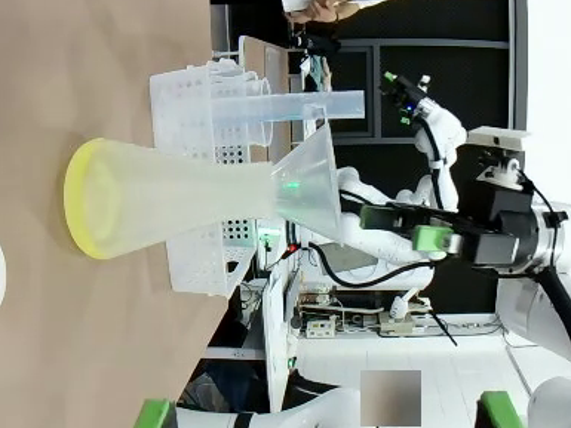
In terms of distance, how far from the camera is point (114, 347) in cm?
49.0

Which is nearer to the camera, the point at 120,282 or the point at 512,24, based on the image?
the point at 120,282

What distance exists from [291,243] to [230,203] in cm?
159.4

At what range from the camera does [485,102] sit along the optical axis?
4256 millimetres

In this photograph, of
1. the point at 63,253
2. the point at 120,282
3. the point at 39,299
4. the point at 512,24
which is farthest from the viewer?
the point at 512,24

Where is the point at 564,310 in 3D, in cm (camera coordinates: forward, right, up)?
(51.5, 29.8, -10.0)

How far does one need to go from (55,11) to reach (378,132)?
4.132 meters

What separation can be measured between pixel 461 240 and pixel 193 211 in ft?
0.790

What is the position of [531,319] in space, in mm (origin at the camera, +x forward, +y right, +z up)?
(569, 285, -119)

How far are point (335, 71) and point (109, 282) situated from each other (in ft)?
13.301

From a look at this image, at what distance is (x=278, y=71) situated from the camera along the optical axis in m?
2.336

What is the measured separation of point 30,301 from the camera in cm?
35.2

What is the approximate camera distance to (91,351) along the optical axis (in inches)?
17.33

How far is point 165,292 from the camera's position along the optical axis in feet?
2.080

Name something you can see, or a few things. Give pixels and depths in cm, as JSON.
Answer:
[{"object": "flask", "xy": [197, 199], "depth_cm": 42.3}]

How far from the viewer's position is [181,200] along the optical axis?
1.382 ft

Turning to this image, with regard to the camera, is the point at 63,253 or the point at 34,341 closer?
the point at 34,341

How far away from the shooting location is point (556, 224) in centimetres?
53.2
